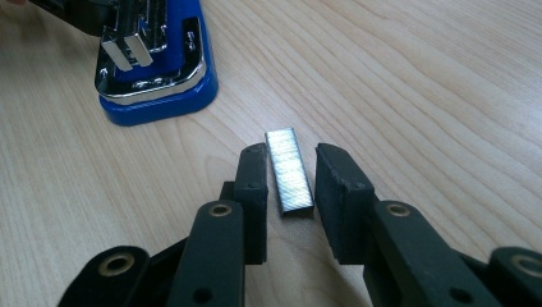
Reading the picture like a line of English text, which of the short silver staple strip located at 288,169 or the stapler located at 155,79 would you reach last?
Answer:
The short silver staple strip.
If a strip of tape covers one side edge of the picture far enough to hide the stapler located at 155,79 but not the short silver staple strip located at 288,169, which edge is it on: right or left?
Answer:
Left.
